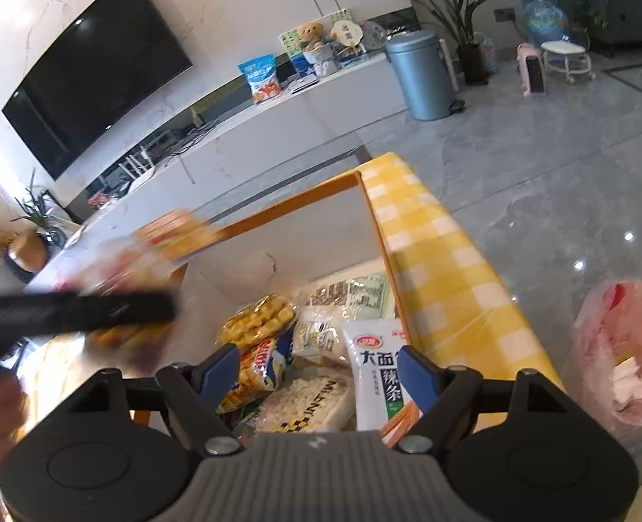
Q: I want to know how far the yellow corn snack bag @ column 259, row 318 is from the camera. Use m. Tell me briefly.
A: 0.312 m or so.
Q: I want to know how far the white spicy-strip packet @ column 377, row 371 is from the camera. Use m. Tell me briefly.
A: 0.235 m or so.
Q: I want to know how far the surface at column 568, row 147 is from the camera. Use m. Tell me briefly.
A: 0.897 m or so.
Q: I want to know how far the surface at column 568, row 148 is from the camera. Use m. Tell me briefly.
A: 0.892 m or so.
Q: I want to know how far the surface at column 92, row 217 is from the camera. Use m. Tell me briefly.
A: 1.788 m or so.
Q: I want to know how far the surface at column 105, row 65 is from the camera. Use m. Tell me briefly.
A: 1.224 m or so.
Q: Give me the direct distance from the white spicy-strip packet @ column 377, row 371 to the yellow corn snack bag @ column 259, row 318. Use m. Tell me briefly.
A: approx 0.131 m
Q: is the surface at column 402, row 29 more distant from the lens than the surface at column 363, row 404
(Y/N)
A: Y
